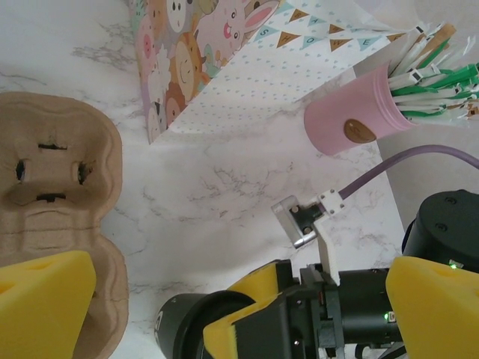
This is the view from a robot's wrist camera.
Suppose someone pokes the carriers at (60, 172) so it slides right in the picture; does it go toward the centre or away from the centre of the frame?

toward the centre

If the coffee at (176, 329) were exchanged with the carriers at (60, 172), would the coffee at (176, 329) have to travel rightward in the camera's view?

no

